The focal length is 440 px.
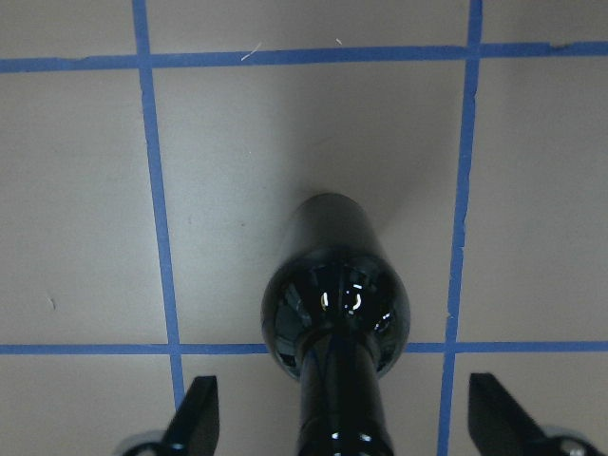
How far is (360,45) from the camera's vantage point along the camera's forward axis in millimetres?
318

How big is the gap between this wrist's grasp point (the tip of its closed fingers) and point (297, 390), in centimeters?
25.4

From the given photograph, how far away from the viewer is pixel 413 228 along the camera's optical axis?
353mm

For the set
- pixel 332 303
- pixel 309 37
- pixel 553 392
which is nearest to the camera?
pixel 332 303

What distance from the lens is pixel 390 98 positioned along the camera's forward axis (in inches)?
12.89

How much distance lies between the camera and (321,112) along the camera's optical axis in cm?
33.2

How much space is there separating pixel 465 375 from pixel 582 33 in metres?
0.285

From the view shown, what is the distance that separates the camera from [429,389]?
392mm

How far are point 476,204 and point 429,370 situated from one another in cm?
15.1

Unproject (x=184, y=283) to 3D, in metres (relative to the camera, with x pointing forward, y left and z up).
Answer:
(0.372, 0.105, -0.048)

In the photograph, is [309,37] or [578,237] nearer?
[309,37]

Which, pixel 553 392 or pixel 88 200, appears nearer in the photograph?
pixel 88 200

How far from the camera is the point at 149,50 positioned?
1.062ft

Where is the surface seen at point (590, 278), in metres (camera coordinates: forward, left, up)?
(0.359, -0.232, -0.042)

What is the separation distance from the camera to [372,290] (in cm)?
19.4

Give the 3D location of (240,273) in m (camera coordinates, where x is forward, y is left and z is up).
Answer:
(0.368, 0.056, -0.039)

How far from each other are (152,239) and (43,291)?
11.1 centimetres

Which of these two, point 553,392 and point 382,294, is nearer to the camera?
point 382,294

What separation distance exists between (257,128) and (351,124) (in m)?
0.071

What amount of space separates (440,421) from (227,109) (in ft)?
1.079

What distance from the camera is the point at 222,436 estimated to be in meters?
0.412

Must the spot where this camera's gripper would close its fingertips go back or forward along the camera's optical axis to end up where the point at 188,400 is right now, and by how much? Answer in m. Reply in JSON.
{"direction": "back", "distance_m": 0.031}

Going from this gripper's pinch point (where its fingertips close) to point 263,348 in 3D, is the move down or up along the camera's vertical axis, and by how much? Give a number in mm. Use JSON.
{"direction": "down", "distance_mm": 48}

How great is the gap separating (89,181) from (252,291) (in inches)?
6.21

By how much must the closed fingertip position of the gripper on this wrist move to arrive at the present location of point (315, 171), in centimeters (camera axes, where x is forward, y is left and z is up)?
(18.3, 0.6, 10.2)

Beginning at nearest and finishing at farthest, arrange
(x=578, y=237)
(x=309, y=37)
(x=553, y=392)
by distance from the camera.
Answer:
(x=309, y=37), (x=578, y=237), (x=553, y=392)

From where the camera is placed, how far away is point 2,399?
0.410 m
